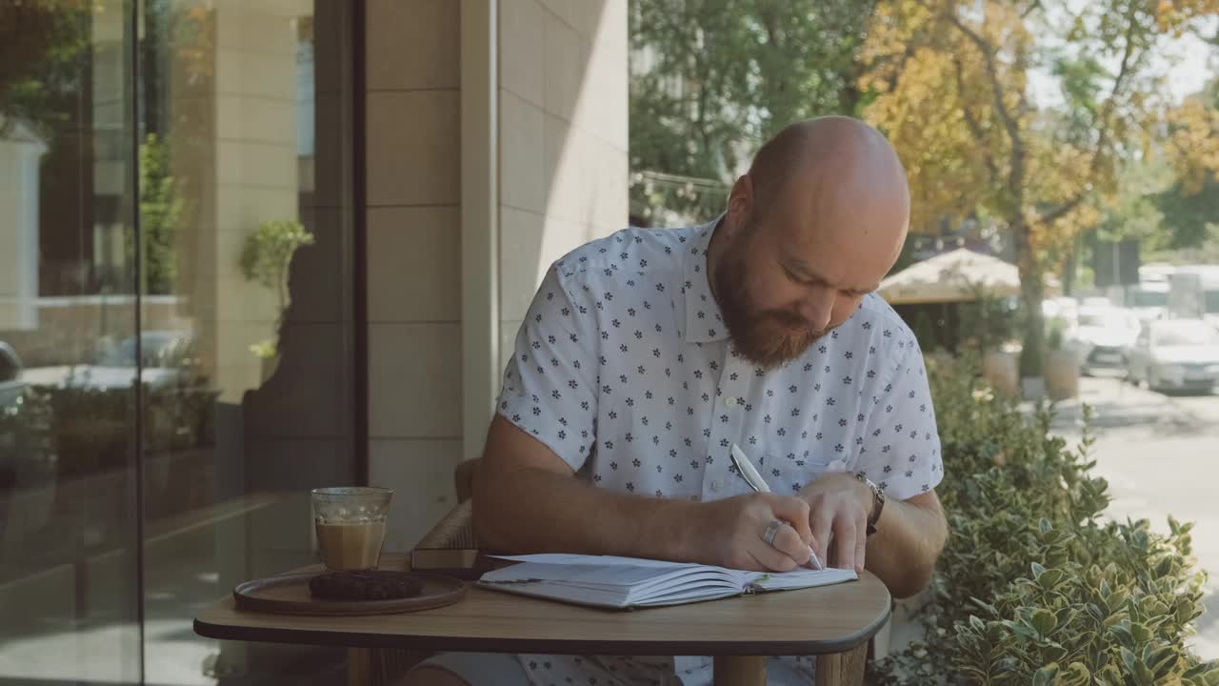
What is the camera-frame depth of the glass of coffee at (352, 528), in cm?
165.0
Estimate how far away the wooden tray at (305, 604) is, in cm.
146.0
